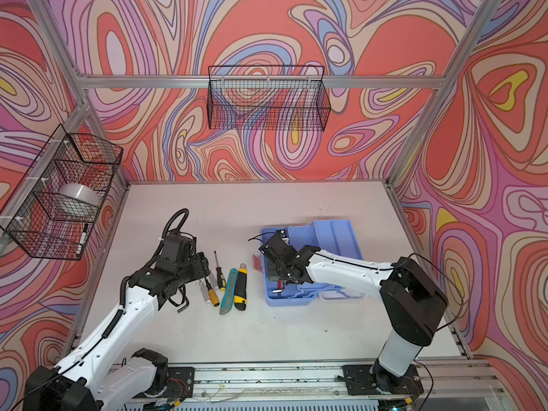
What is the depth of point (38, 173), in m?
0.727
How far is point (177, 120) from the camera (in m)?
1.059
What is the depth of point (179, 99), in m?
0.997
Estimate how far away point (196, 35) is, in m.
0.849
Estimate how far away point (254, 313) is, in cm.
86.9
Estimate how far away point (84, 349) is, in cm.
43.6
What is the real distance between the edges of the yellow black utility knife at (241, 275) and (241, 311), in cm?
11.5
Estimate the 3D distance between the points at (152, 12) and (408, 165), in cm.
108.6
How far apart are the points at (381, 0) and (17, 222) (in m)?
1.102
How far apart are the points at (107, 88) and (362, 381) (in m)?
1.187
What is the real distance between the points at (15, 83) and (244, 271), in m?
0.810
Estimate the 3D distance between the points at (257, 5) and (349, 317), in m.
0.956
